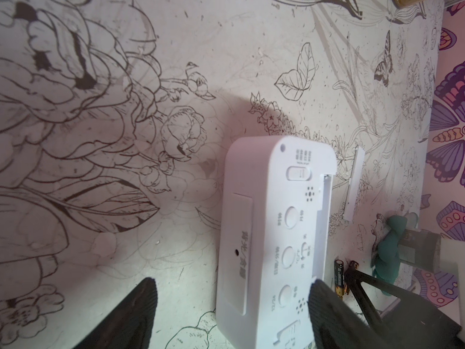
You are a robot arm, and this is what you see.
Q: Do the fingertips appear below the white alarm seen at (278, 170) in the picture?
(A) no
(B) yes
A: (B) yes
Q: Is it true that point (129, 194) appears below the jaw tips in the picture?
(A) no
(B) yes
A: (A) no
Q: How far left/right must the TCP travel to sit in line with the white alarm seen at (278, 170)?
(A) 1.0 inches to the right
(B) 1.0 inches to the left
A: (A) 1.0 inches to the right
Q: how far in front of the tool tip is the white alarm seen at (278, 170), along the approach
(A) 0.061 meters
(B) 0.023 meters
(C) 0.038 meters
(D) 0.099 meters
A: (C) 0.038 meters
